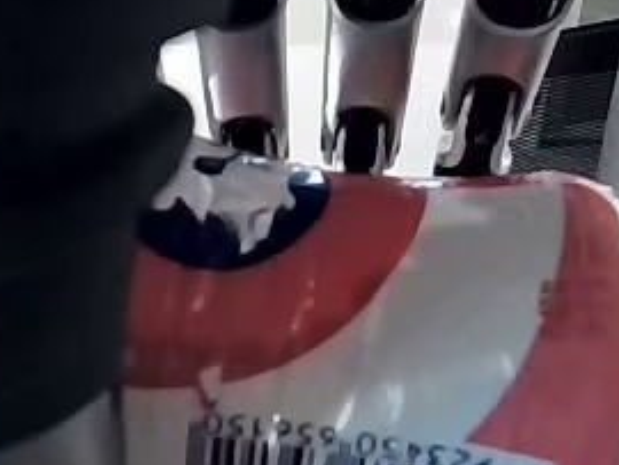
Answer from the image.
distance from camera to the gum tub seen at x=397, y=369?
9.2 centimeters
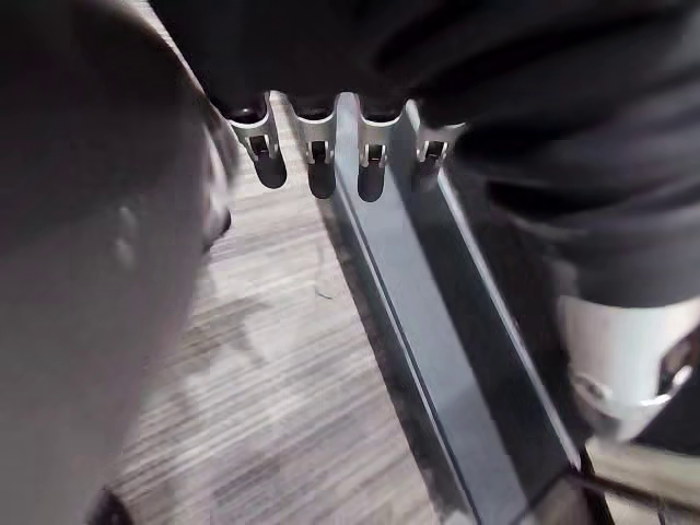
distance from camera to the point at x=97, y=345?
10.5 centimeters
